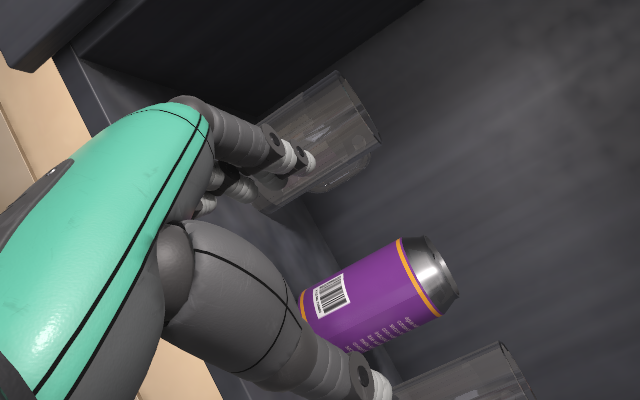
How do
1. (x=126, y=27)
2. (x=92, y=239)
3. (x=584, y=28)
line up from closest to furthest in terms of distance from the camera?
(x=92, y=239) < (x=126, y=27) < (x=584, y=28)

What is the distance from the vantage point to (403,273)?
1.043 ft

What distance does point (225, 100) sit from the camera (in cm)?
45.5

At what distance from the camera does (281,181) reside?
8.83 inches

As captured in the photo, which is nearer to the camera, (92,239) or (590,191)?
(92,239)

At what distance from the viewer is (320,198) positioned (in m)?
0.526

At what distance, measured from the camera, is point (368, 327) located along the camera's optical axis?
327 millimetres

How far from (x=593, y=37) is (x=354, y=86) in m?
0.244

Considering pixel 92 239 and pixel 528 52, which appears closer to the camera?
pixel 92 239

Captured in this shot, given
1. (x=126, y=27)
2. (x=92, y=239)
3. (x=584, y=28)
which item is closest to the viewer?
(x=92, y=239)

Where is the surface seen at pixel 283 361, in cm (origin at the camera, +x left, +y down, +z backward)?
(1.0, 4.2, -11.5)

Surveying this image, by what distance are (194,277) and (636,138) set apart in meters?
0.480

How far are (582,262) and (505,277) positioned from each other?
0.075 meters

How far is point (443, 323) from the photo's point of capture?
489 millimetres

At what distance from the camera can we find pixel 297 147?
0.203m

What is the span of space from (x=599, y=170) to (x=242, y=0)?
1.227ft

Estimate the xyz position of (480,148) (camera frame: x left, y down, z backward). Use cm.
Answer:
(-17.2, -5.5, -47.1)

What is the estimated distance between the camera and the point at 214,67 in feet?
1.259

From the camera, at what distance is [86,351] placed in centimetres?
7.1

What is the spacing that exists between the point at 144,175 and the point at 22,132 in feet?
2.379

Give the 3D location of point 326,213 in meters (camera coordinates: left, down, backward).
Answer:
(-0.008, 0.016, -0.524)

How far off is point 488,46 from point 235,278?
1.485ft

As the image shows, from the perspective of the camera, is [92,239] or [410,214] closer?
[92,239]
